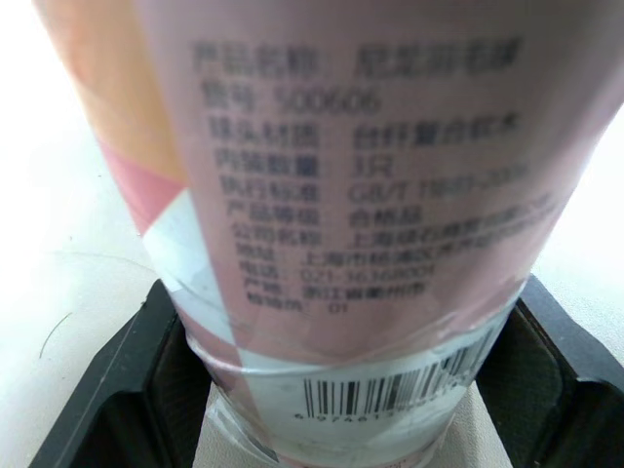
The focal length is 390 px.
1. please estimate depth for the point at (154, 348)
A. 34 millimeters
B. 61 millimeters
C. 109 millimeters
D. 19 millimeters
B
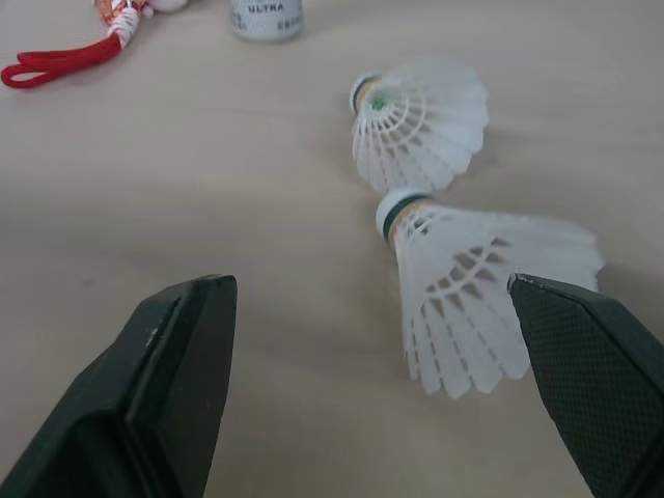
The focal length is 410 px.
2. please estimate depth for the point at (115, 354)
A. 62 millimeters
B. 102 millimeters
A
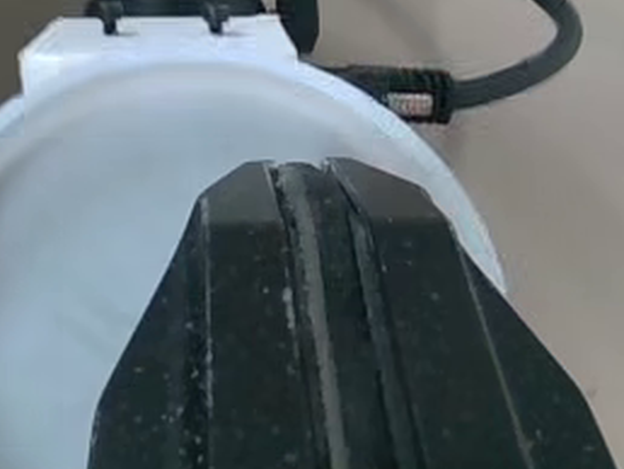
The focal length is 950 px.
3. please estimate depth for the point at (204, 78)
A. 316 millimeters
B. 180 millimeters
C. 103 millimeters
C
